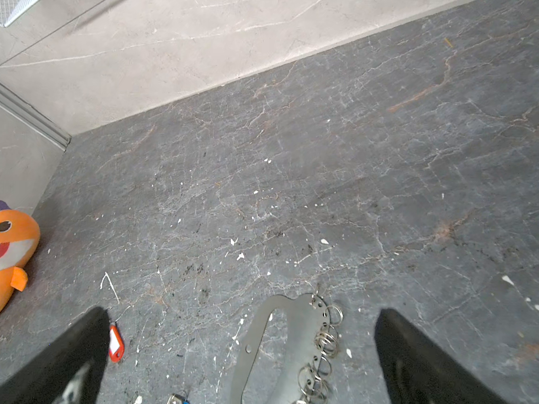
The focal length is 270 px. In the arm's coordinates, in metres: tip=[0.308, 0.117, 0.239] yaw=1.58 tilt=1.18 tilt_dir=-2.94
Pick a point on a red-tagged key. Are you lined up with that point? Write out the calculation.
Red-tagged key: at (119, 353)
Going straight down, the gripper lands at: (343, 365)
Offset right in the image ≈ -0.290 m
Offset up in the image ≈ 0.024 m
Image right, in the arm's axes = (cos(yaw), sin(yaw)) = (cos(1.58), sin(1.58)) = (-0.009, 1.000)
Image up, in the arm's axes = (-sin(yaw), cos(yaw)) = (-1.000, -0.009)
Move = offset right × image right + offset up × image up = -0.290 × (-0.009, 1.000) + 0.024 × (-1.000, -0.009) = (-0.021, -0.290) m
Target = tip + move = (0.308, 0.117) + (-0.021, -0.290) = (0.287, -0.173) m
Length of the move = √((-0.021)² + (-0.290)²) = 0.291 m
Lined up (within 0.02 m)? 0.291 ≥ 0.02, so no
